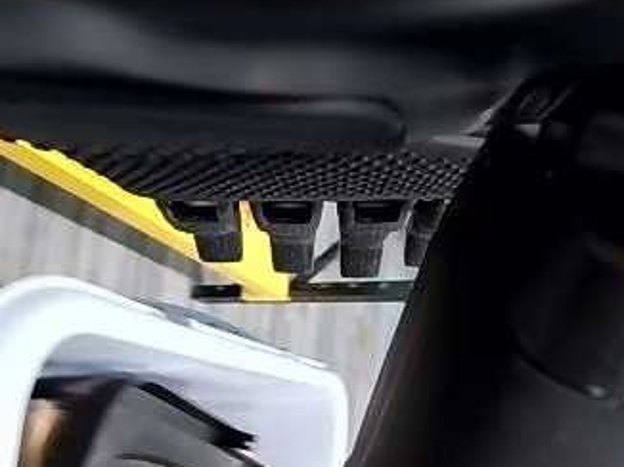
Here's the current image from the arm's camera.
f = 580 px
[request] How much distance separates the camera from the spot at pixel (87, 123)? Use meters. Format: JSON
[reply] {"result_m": 0.064}
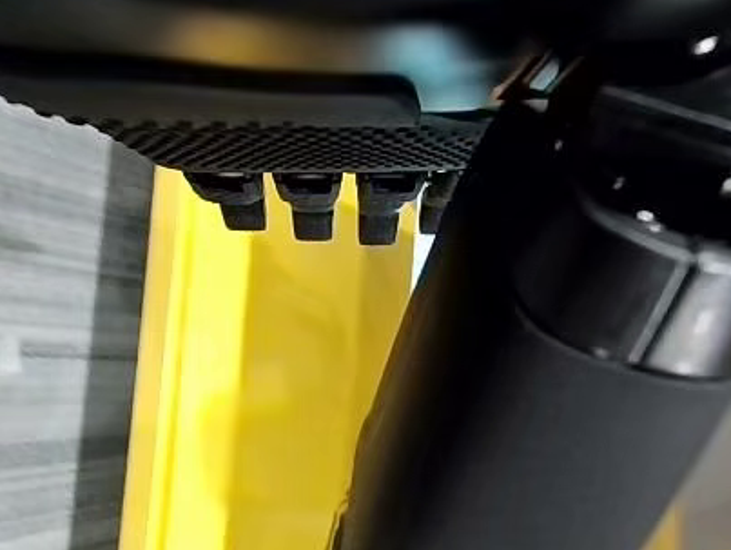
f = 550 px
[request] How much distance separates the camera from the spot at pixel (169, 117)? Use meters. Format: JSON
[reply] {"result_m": 0.073}
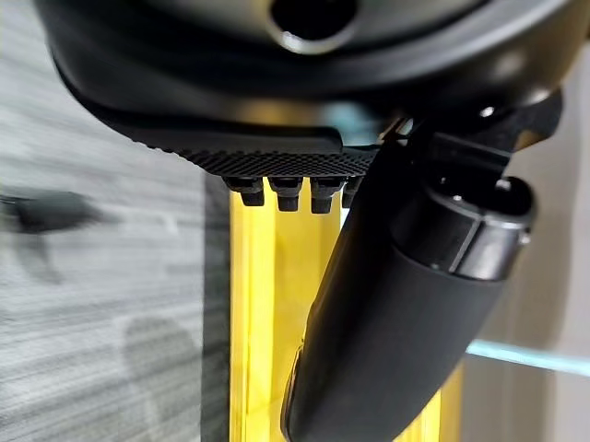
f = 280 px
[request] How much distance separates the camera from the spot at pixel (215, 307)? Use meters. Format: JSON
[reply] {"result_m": 0.798}
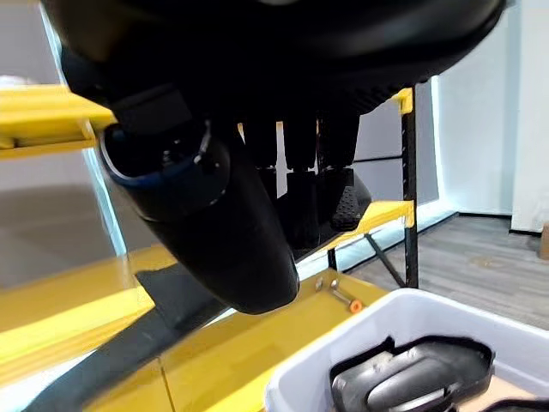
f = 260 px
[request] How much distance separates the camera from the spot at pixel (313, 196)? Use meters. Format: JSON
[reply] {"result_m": 0.112}
